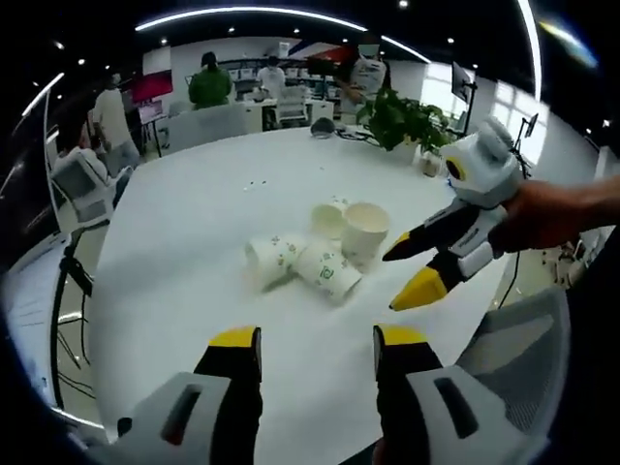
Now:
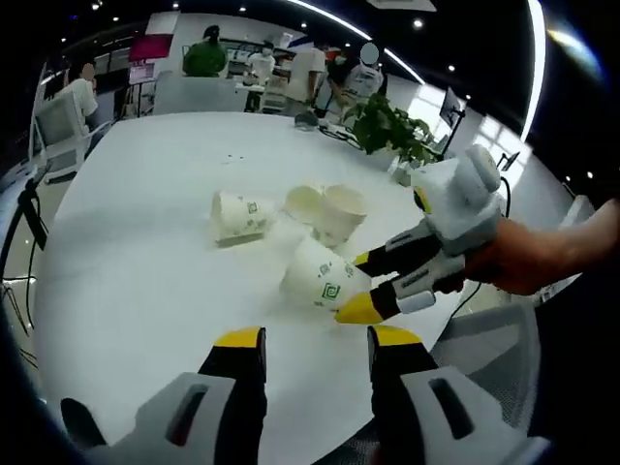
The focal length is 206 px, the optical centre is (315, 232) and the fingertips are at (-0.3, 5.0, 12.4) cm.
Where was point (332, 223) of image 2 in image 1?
[355, 240]
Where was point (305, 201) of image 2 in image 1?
[331, 217]
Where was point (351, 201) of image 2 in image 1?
[372, 218]
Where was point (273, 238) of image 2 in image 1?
[304, 262]
